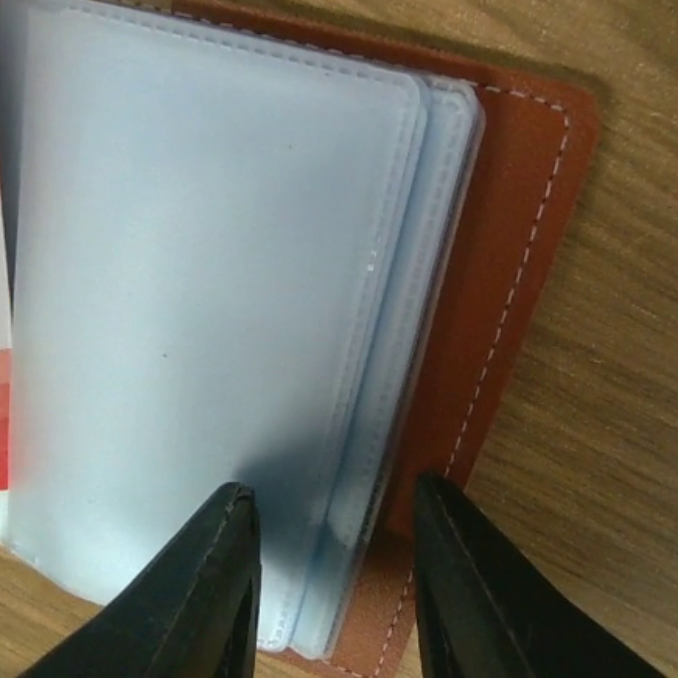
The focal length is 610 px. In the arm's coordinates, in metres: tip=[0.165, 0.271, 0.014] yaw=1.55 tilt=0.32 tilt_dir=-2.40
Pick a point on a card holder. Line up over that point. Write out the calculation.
Card holder: pixel (518, 243)
Where the gripper would land: (336, 516)
Offset right in the picture ≈ 0.025 m
Offset up in the picture ≈ 0.043 m
Picture right, in the arm's axes = (cos(yaw), sin(yaw)) = (cos(1.55), sin(1.55)) = (0.021, 1.000)
Picture up, in the arm's axes = (-sin(yaw), cos(yaw)) = (-1.000, 0.021)
Move = offset right × picture right + offset up × picture up = 0.025 × (0.021, 1.000) + 0.043 × (-1.000, 0.021) = (-0.042, 0.026) m
Goal = tip + move = (0.165, 0.271) + (-0.042, 0.026) = (0.123, 0.297) m
Distance to move = √((-0.042)² + 0.026²) = 0.049 m
Lined up before moving (within 0.02 m)? 0.049 ≥ 0.02, so no
